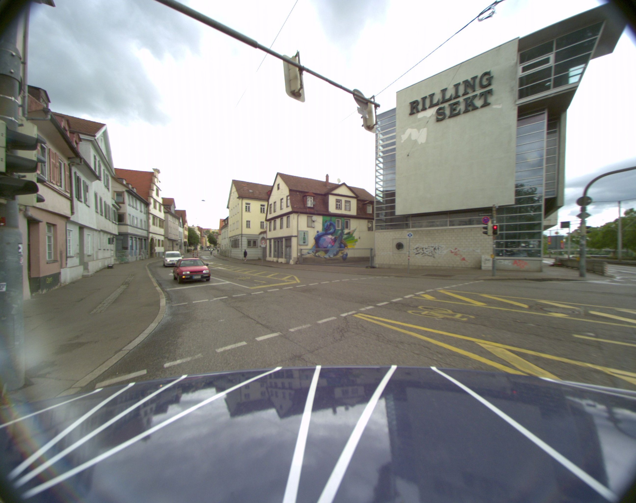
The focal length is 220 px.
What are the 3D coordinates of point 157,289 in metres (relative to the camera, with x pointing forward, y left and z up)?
(10.92, 7.92, -1.74)

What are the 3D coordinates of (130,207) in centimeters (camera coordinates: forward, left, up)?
(3002, 2538, 620)

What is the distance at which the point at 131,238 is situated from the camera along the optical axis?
30500 mm

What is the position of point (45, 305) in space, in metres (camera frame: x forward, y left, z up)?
(7.80, 9.58, -1.80)

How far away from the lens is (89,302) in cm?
832

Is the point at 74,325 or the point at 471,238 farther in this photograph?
the point at 471,238

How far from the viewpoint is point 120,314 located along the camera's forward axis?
21.9ft

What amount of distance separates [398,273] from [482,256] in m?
6.32

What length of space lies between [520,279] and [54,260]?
2379 cm

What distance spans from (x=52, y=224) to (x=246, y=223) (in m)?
29.1

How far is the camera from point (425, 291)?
8.93m

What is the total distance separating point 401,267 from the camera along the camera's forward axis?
68.0 ft

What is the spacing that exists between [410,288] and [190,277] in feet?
37.7

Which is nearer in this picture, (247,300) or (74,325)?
(74,325)

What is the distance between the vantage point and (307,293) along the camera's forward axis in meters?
8.99

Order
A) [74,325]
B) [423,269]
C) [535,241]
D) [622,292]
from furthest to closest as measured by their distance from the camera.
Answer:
[423,269] → [535,241] → [622,292] → [74,325]

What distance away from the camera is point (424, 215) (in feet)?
63.6

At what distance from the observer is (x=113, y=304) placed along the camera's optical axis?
7932 millimetres

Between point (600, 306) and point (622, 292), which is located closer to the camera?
point (600, 306)

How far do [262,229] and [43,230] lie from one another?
31.5 metres

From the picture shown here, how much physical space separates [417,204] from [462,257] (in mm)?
5428

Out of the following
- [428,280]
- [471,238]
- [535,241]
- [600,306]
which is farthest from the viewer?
[471,238]

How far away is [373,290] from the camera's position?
9.29 m
